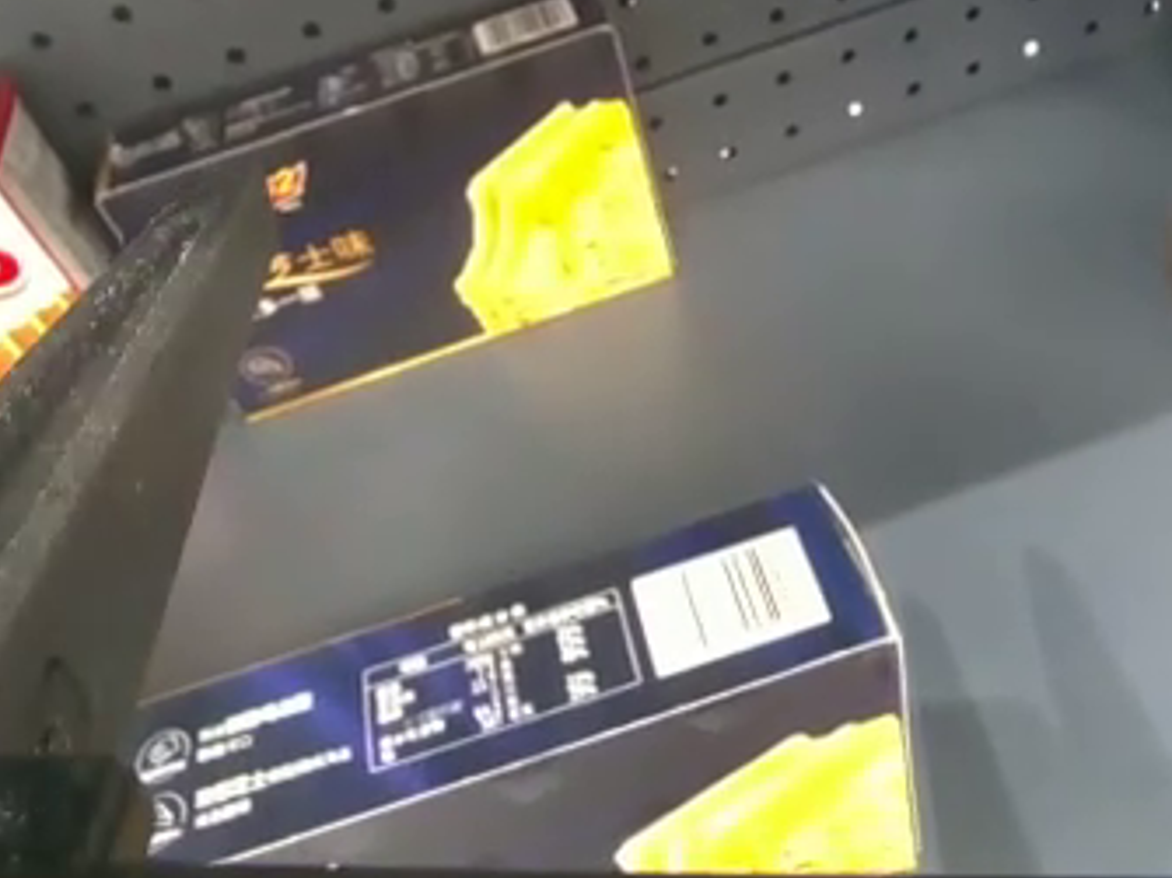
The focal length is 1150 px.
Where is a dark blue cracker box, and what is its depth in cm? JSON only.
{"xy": [631, 715], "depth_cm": 17.7}
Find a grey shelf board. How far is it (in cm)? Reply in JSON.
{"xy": [911, 344], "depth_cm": 35.4}
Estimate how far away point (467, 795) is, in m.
0.18
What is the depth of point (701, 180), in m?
0.42
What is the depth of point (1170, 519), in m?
0.30
